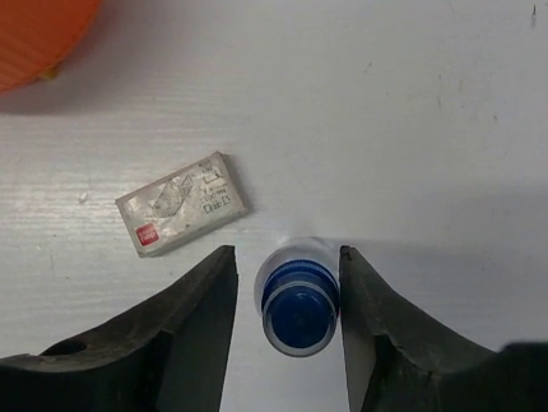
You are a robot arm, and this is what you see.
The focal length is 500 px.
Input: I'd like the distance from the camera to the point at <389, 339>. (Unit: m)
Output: The depth of the point at <389, 339> is 0.079 m.
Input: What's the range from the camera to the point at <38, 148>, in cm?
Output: The point at <38, 148> appears at a camera distance of 25.4 cm.
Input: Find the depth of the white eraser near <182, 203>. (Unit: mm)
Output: The depth of the white eraser near <182, 203> is 230 mm.
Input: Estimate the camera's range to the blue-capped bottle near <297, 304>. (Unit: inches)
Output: The range from the camera to the blue-capped bottle near <297, 304> is 4.7 in.
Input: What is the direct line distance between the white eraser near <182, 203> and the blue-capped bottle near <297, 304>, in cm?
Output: In the real scene, the white eraser near <182, 203> and the blue-capped bottle near <297, 304> are separated by 12.3 cm, point to point.
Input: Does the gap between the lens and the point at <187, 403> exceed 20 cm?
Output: No
